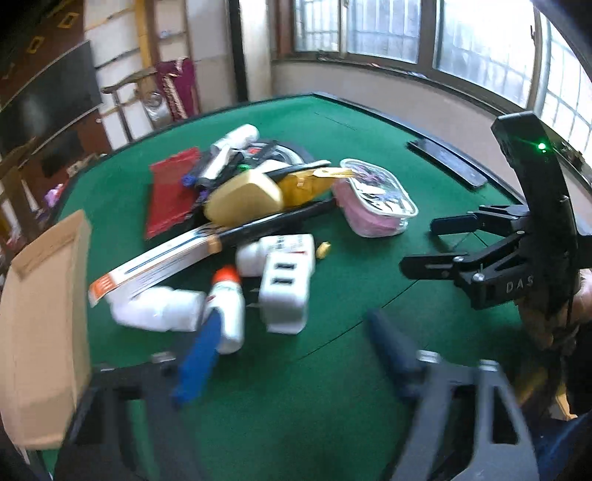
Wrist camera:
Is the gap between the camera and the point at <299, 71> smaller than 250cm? yes
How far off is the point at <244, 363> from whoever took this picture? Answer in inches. The point at <244, 363> sits about 5.6in away.
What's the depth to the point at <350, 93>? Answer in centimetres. Estimated at 127.3cm.
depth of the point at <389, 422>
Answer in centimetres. 10.8cm, roughly.
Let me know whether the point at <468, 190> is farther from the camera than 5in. yes
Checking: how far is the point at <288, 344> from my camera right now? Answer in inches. 5.9in.
